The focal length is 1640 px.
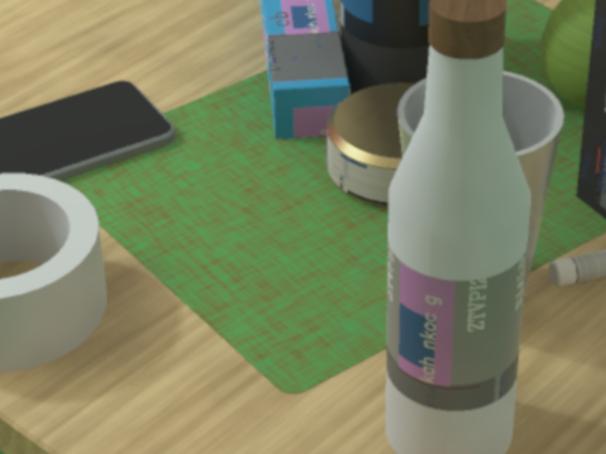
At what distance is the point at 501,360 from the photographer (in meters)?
0.72

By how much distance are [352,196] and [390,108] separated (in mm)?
57

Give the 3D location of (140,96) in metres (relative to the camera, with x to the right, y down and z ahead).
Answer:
(-0.100, -0.080, 1.001)

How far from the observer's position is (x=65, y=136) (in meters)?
0.97

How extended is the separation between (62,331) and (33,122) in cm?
20.4

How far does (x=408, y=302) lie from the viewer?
0.71m

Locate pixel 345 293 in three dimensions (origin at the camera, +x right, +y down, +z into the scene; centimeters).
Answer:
(2.2, 3.5, 86.0)

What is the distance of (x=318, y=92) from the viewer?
957 mm

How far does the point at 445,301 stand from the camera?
69.5cm

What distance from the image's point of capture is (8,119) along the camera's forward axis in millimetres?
984

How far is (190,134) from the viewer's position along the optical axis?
981 mm

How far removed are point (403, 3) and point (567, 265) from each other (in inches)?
7.85

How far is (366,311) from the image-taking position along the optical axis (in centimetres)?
84.8

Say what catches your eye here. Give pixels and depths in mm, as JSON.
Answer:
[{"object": "box", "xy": [299, 32], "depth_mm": 1003}, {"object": "bottle", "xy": [457, 250], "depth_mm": 677}]

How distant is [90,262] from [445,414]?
20.1cm
